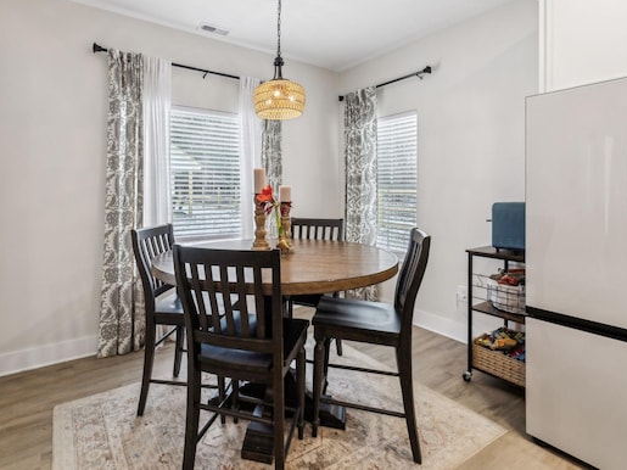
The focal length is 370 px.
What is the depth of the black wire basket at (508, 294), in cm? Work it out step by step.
Edge pixels: (486, 292), (524, 301)
True span ≈ 23.9 cm
Apparent span = √((524 - 486)² + (301 - 292)²) = 39 px
Distance = focal length × true span / apparent span = 370 × 23.9 / 39 = 226.7 cm
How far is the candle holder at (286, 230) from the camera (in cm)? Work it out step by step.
Edge pixels: (285, 201), (286, 253)
True span ≈ 31.3 cm
Apparent span = √((286 - 285)² + (253 - 201)²) = 52 px
Distance = focal length × true span / apparent span = 370 × 31.3 / 52 = 222.7 cm
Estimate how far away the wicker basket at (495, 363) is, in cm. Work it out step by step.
Edge pixels: (472, 354), (525, 375)
True span ≈ 35.3 cm
Apparent span = √((525 - 472)² + (375 - 354)²) = 57 px
Distance = focal length × true span / apparent span = 370 × 35.3 / 57 = 229.1 cm
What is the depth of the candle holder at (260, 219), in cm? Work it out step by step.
Edge pixels: (257, 195), (257, 249)
True span ≈ 32.3 cm
Apparent span = 249 - 195 = 54 px
Distance = focal length × true span / apparent span = 370 × 32.3 / 54 = 221.3 cm
